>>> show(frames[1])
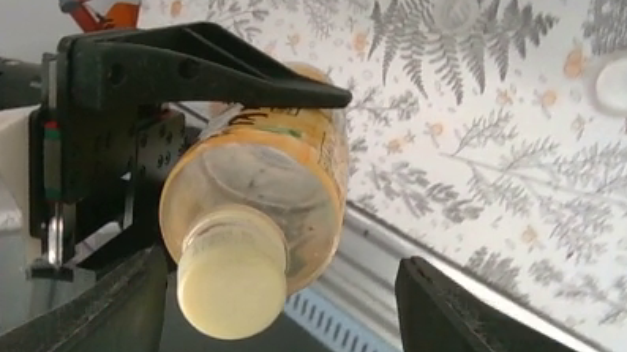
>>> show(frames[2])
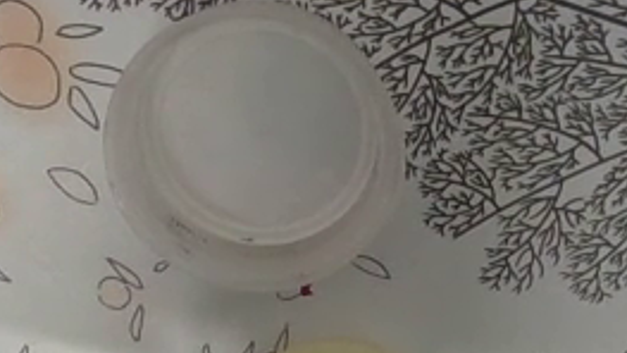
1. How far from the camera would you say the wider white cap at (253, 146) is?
Approx. 14 centimetres.
